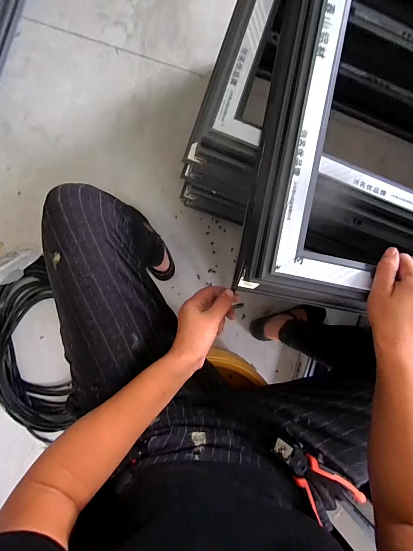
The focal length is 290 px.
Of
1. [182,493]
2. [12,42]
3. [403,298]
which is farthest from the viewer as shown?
[12,42]

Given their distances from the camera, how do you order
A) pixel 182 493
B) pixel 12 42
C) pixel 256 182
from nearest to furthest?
pixel 182 493
pixel 256 182
pixel 12 42

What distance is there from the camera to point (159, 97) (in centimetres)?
87.8

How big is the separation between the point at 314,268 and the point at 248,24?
38.3 centimetres

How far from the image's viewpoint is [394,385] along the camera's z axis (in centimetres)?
36.0

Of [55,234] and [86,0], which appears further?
[86,0]

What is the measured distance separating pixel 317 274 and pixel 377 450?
0.23 m

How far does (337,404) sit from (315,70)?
1.610ft

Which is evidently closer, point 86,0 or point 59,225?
point 59,225

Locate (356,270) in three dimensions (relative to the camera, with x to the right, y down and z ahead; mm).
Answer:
(196, -6, 373)

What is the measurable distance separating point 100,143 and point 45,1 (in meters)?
0.43

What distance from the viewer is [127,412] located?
1.133 ft

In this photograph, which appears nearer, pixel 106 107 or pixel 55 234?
pixel 55 234

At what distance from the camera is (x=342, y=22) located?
1.203ft

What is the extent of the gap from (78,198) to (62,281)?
114mm

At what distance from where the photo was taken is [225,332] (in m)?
0.89

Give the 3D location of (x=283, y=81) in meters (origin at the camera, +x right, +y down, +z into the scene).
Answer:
(0.114, -0.287, 0.422)

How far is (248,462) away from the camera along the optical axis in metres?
0.37

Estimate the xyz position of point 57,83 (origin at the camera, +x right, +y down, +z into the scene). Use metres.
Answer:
(-0.446, -0.573, 0.853)

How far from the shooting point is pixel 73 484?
0.31 m

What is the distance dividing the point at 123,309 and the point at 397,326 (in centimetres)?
35.6

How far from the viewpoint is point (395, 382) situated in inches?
14.15

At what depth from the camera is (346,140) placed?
95.3cm
